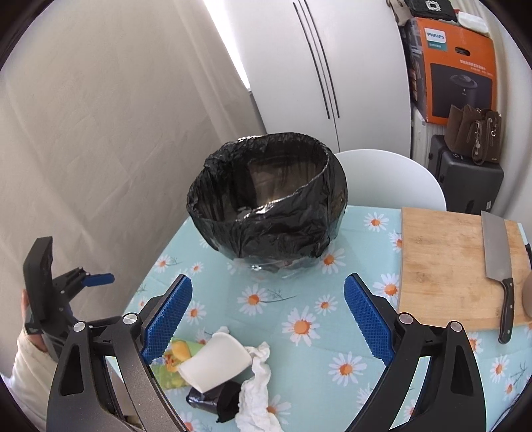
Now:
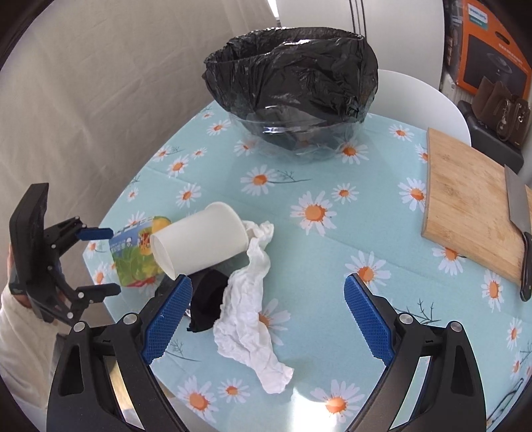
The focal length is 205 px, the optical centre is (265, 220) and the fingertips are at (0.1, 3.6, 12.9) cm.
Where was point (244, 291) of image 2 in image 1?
[254, 393]
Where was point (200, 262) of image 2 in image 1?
[218, 379]
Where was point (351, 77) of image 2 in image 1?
[318, 219]
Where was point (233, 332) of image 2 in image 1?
[250, 420]
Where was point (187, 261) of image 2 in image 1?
[208, 380]
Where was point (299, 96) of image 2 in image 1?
[274, 253]
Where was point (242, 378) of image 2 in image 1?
out of view
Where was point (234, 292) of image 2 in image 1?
[246, 394]
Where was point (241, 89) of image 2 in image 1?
[224, 243]
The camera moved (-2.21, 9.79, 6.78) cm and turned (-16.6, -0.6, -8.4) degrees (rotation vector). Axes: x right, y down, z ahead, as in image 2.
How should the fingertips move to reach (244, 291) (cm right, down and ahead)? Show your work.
Same point in image 1: (254, 393)
Lens distortion: too large to triangulate
Estimated depth: about 20.3 cm
Right of the camera: about -2.1 cm
Down from the camera: about 7.3 cm
From the fingertips = (right, down, depth) - fingertips = (-2.1, 7.3, 20.3) - (0.1, 3.6, 12.9) = (-2.2, 3.7, 7.4) cm
Between the fingers? no
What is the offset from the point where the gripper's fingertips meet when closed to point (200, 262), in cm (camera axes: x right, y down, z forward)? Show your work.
Same point in image 1: (218, 379)
Lens distortion: too large to triangulate
Estimated depth: about 19.9 cm
Right of the camera: about -6.5 cm
Down from the camera: about 4.2 cm
From the fingertips = (right, down, depth) - fingertips = (-6.5, 4.2, 19.9) - (0.1, 3.6, 12.9) = (-6.6, 0.6, 7.0) cm
Between the fingers? no
